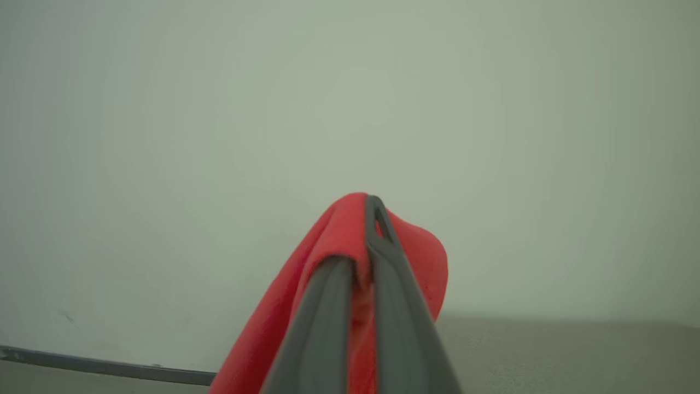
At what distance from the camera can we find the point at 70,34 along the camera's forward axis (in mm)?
359

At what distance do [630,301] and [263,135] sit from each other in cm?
86.2

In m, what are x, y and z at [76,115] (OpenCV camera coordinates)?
(-0.435, -0.127, 0.408)

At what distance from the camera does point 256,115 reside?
414mm

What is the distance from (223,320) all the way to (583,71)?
2.647 feet

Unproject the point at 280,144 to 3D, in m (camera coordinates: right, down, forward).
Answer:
(-0.112, -0.083, 0.435)

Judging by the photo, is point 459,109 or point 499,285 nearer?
point 459,109

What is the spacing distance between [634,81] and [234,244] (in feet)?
2.380

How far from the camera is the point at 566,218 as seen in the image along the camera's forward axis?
1.629 feet

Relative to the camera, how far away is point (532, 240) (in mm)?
514

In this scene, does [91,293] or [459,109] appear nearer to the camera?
[459,109]

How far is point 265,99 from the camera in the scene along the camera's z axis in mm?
405

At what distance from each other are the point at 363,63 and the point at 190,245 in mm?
450

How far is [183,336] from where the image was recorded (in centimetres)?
61.1

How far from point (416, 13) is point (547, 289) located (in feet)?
1.896

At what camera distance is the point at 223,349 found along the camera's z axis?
0.628 meters

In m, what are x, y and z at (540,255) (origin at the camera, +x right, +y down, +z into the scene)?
(0.378, 0.120, 0.529)

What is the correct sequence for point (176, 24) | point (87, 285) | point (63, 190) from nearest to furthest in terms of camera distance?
point (176, 24) < point (63, 190) < point (87, 285)

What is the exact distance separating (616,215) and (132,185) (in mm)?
889

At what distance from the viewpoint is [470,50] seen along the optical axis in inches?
14.87

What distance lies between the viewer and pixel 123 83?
0.391 metres

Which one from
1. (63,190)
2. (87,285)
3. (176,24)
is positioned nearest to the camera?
(176,24)

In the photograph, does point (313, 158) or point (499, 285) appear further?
point (499, 285)
